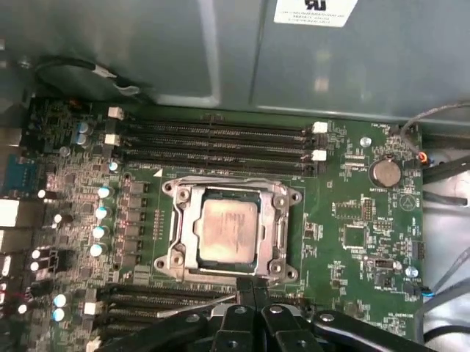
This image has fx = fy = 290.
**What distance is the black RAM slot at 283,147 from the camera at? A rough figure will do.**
~22 centimeters

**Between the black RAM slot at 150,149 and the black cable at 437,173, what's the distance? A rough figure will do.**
~22 centimeters

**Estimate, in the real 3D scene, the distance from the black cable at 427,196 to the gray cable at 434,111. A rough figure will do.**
~7 centimeters

